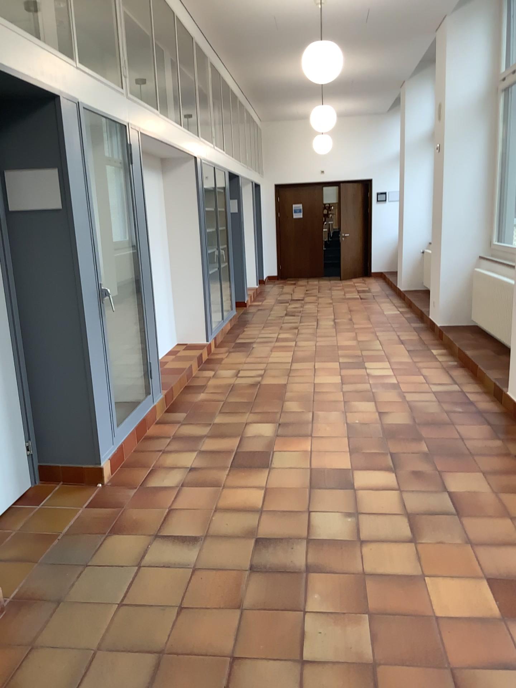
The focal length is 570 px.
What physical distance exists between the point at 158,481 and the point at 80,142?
6.65 ft

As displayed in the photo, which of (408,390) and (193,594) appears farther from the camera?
(408,390)

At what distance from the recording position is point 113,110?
144 inches

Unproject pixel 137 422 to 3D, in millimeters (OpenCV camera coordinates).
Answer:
(-864, 616, 4117)

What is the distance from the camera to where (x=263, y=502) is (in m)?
3.06

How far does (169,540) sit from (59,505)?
753 millimetres

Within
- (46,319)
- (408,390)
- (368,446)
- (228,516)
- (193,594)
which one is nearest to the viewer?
(193,594)

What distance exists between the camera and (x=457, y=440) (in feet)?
12.3

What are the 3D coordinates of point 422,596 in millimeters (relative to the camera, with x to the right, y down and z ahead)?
(654, 1031, 2264)

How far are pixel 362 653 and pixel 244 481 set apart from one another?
1408 mm

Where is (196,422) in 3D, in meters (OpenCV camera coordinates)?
(-0.46, 0.64, 4.30)

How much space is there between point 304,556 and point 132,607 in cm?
77

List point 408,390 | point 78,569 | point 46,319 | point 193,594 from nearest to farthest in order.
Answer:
point 193,594 < point 78,569 < point 46,319 < point 408,390

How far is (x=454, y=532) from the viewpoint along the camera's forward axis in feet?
8.84

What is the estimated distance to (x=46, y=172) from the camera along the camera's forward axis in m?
3.03

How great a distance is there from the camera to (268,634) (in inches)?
83.0

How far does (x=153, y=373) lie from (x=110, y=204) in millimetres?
1327

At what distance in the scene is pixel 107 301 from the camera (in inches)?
157

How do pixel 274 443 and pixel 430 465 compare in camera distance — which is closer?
pixel 430 465

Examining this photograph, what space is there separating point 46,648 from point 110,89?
3.14 metres

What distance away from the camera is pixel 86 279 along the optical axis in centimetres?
317

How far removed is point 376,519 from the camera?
2846 mm

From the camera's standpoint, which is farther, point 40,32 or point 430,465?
point 40,32
